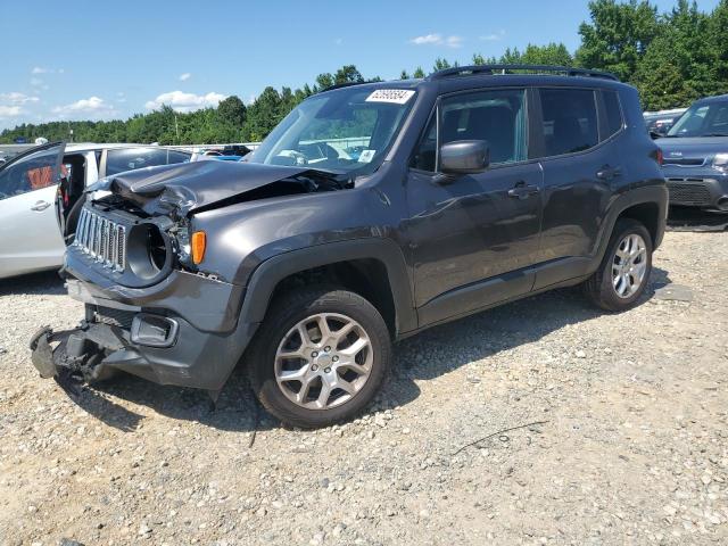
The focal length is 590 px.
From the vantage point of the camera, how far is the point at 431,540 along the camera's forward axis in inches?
99.0

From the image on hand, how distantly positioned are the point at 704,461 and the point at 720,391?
2.96 feet

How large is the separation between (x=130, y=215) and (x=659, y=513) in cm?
304

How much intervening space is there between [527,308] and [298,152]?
2544 mm

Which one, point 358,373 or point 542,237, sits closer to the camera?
point 358,373

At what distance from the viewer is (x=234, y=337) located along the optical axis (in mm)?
2955

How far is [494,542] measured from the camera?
2.49 meters

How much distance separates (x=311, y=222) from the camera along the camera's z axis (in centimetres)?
311

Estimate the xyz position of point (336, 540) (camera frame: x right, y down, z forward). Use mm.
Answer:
(-118, 1138, 2527)

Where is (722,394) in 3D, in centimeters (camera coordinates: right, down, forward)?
(222, 75, 368)

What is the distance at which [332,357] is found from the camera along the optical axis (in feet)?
10.8

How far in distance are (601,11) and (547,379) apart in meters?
71.2

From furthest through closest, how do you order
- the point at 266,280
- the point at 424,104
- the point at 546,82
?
the point at 546,82 → the point at 424,104 → the point at 266,280

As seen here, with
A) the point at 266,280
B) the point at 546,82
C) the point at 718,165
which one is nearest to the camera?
the point at 266,280

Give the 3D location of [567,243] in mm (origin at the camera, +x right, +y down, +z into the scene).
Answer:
(1524, -218, 4465)

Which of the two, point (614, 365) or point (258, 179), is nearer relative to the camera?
point (258, 179)

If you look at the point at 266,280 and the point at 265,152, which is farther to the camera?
the point at 265,152

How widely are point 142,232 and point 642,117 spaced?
4.31 meters

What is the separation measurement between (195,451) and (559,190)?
9.85 ft

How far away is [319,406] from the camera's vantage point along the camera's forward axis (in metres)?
3.31

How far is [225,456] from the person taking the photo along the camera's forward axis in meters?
3.15

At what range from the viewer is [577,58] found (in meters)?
68.8

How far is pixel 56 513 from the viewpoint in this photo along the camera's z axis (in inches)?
107
